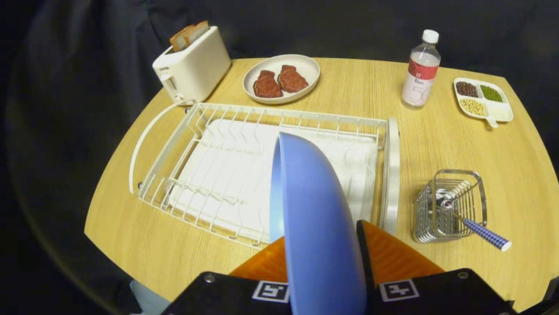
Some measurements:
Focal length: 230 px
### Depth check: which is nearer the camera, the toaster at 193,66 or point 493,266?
point 493,266

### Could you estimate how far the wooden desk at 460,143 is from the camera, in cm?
33.1

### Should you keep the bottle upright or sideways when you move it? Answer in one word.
Upright

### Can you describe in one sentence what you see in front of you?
I'm holding a blue object in my orange gripper over a wooden table with a white dish rack, a toaster with bread in it, a dish of reddish-brown food, a bottle, a small divided tray and a wire utensil basket.

